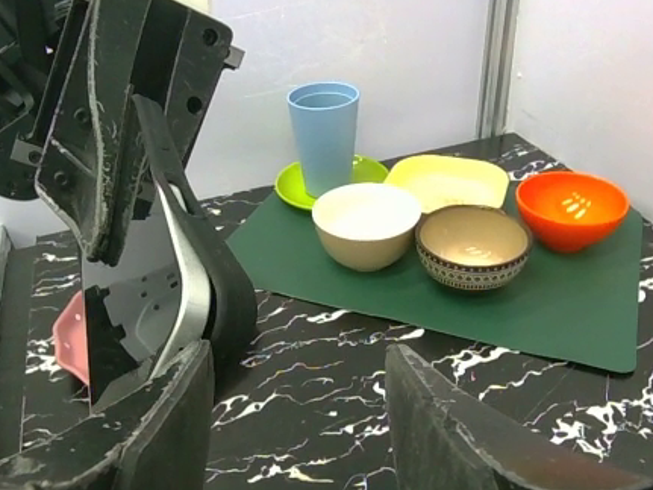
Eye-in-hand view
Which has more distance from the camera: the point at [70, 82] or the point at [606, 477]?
The point at [70, 82]
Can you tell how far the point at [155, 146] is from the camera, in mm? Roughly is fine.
199 mm
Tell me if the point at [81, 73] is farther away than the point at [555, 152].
Nope
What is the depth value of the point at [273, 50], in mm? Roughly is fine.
783 mm
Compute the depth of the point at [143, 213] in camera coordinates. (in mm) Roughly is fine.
216 mm
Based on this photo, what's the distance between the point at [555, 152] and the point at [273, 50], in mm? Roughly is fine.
412 mm
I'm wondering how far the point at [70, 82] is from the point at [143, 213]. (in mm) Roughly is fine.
83 mm
